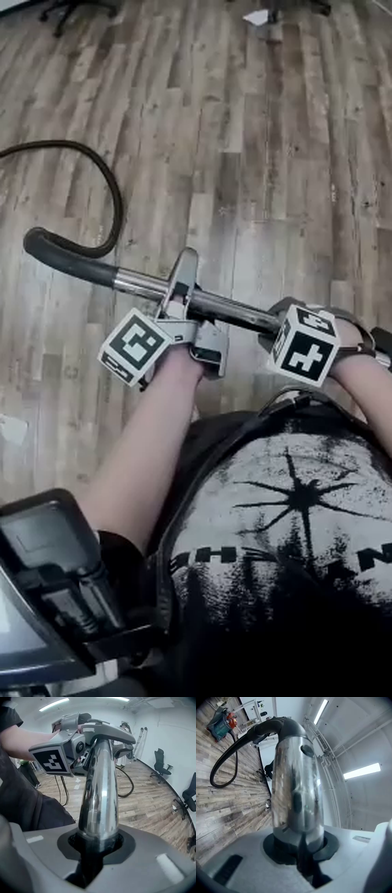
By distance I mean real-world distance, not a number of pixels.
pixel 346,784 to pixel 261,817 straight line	3.73m.
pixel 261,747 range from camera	2.37m.
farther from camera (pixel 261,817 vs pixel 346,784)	Pixel 346,784.
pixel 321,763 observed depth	2.32m.
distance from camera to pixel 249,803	1.11m.
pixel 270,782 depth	2.56m.
